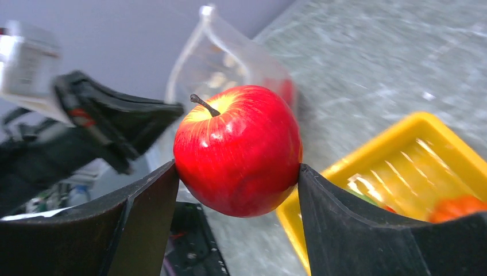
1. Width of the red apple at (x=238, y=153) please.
roughly 7.0 cm
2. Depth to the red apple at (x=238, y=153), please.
Roughly 12.3 cm.
